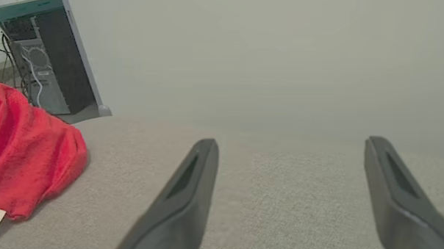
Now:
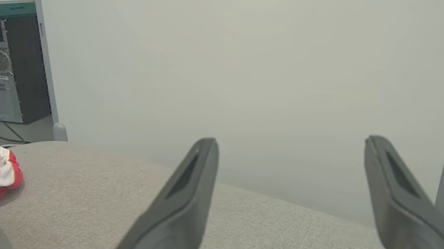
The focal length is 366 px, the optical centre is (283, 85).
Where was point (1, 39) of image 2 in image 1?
[35, 36]
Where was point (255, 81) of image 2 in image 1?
[283, 35]
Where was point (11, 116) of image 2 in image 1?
[58, 108]
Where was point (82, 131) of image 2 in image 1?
[125, 110]
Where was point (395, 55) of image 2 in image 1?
out of view
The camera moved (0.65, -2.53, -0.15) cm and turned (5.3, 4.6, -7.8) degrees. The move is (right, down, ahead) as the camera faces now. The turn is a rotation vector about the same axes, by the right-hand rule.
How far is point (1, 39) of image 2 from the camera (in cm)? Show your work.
Same point in image 1: (35, 36)
Lens distortion: small
Without the rotation = (35, 36) rotated by (-5.3, -4.6, 7.8) degrees = (1, 31)
Shift in y = 31 - 39 = -8 px, too small to triangulate
Depth ≈ 120.8 cm
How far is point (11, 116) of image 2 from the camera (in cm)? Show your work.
Same point in image 1: (58, 108)
Lens distortion: small
Without the rotation = (58, 108) rotated by (-5.3, -4.6, 7.8) degrees = (10, 110)
Shift in y = 110 - 116 = -6 px, too small to triangulate
Depth ≈ 119.9 cm
